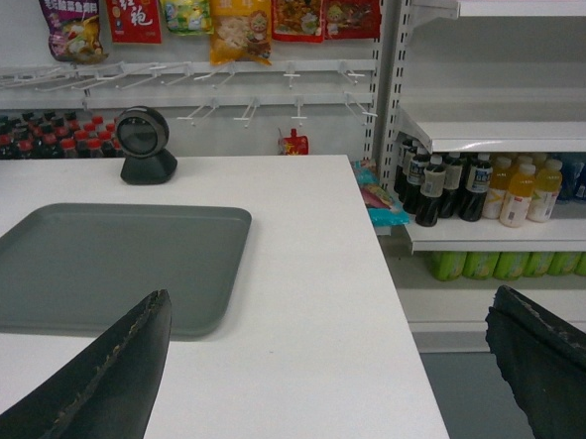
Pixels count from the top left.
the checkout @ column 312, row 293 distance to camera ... 46.8 cm
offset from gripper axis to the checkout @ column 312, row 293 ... right 1.4 cm; down 24.9 cm
